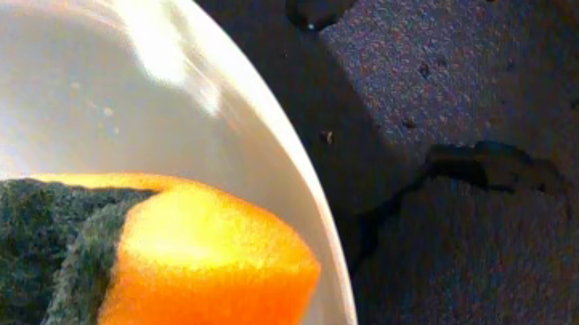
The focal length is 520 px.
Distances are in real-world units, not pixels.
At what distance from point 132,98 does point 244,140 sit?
0.088ft

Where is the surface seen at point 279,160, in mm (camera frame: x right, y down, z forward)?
(-2, 0, 105)

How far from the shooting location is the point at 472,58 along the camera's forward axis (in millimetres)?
104

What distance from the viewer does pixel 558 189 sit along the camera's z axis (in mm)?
99

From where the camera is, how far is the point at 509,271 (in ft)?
0.329

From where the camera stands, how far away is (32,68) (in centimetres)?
12.1

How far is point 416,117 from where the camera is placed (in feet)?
0.348

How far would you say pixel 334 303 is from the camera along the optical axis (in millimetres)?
99

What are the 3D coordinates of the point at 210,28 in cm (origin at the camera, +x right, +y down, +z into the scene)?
(-1.5, -2.7, 10.8)

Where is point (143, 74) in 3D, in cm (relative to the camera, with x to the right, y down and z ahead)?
(-3.0, -1.8, 11.5)

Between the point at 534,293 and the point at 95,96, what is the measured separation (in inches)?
3.98

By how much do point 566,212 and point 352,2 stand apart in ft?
0.202

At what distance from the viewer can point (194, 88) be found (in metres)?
0.112

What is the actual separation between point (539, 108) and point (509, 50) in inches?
0.52

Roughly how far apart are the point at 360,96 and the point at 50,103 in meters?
0.068

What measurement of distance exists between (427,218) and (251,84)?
0.045 m

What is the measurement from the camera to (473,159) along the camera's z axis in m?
0.103

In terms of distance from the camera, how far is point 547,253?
99mm
